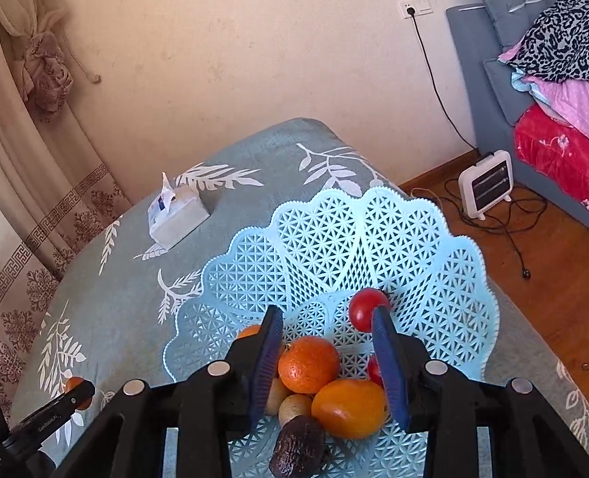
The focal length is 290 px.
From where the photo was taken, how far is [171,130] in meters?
1.077

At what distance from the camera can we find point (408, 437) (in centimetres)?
10.8

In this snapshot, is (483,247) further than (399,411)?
Yes

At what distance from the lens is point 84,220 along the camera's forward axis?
2.658ft

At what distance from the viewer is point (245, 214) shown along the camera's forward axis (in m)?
0.390

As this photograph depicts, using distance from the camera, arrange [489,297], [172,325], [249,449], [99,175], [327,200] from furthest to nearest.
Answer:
[99,175]
[172,325]
[327,200]
[249,449]
[489,297]

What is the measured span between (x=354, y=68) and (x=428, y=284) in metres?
1.180

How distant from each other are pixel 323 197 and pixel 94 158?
122.9cm

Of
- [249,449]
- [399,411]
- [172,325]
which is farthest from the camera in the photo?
[172,325]

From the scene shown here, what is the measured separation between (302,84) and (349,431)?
3.930 ft

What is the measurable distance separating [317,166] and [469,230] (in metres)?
0.995

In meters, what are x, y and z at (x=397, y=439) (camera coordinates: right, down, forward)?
(0.049, 0.101, 0.113)

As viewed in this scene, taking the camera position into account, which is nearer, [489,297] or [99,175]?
[489,297]

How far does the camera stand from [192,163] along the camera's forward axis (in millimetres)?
1167

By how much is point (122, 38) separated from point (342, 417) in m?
1.352

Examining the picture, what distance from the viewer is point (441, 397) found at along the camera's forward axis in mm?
60

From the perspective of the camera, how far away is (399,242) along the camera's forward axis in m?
0.188

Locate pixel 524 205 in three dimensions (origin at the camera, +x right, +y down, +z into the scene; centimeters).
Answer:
(102.7, -15.7, 100.5)

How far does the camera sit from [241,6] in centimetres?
85.3

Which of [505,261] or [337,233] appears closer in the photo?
[337,233]

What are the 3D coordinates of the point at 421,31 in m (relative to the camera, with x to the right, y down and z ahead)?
(0.544, -0.951, 0.978)

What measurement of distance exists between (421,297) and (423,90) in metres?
1.330

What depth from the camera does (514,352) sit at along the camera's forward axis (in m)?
0.126
